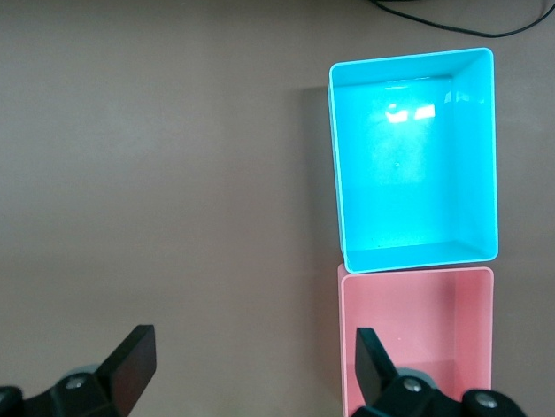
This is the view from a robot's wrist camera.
Prompt: When you look at this photo, can you tell me which of the two, the spot at pixel (491,235) or the spot at pixel (441,196), is positioned farther away from the camera that took it?
Response: The spot at pixel (441,196).

Prompt: Let me know the depth of the spot at pixel (355,378). A rough figure will do.
Response: Close to 65 centimetres.

Prompt: Measure how far the spot at pixel (441,196) and the spot at pixel (355,378) are from each other. A rough figure will do.
Response: It comes to 38 centimetres.

Prompt: Is the spot at pixel (47,360) in excess of 100 centimetres from the lens? Return a boolean.
Response: false

Prompt: How far away does the spot at pixel (365,303) sit from the point where this was shot? A rough figure will do.
Response: Close to 64 centimetres.

Prompt: Estimate how far from the lens the spot at pixel (503,61) is. A rough figure will do.
Response: The depth is 59 centimetres.

